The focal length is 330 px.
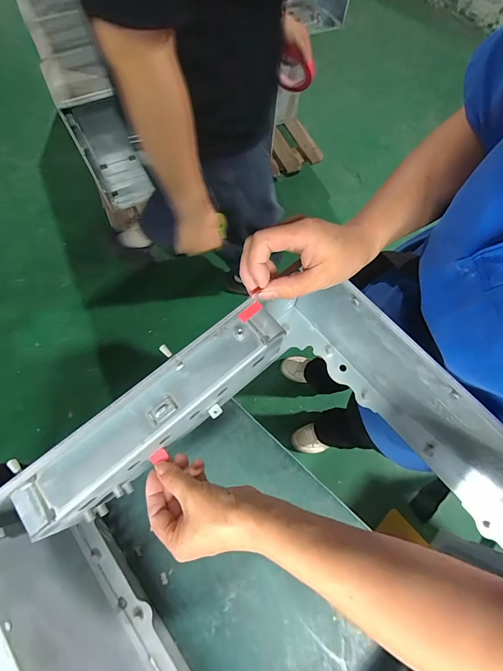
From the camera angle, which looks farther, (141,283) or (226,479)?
(141,283)

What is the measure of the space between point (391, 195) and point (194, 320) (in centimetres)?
107.1

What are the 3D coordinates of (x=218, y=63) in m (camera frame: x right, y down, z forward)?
(-0.044, -0.364, 0.415)

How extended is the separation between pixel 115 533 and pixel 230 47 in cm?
63.6

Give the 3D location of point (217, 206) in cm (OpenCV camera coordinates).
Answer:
(-6.8, -25.4, 63.3)

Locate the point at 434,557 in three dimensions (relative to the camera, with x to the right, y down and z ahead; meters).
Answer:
(0.131, 0.158, 0.251)

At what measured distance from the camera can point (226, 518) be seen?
269 mm

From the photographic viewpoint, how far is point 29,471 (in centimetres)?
24.6

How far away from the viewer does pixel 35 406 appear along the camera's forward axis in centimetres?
117.6

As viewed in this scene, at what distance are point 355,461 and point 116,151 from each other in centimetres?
147.6

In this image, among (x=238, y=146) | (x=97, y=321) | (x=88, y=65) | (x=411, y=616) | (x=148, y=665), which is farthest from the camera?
(x=97, y=321)

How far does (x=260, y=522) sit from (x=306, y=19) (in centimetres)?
141.7

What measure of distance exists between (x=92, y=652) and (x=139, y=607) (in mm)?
58

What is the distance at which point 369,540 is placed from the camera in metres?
0.26

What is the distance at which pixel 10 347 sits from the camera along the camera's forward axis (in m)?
1.23

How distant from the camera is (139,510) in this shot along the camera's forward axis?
0.43 meters

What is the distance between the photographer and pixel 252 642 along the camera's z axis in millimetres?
394

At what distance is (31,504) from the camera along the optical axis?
0.26 m

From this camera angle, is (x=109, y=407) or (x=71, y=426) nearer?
(x=109, y=407)

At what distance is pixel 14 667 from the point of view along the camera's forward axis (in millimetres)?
221

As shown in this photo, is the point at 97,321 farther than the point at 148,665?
Yes

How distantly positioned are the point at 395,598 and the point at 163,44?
0.49 meters

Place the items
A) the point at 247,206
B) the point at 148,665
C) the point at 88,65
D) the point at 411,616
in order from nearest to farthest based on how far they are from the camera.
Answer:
the point at 411,616
the point at 148,665
the point at 247,206
the point at 88,65
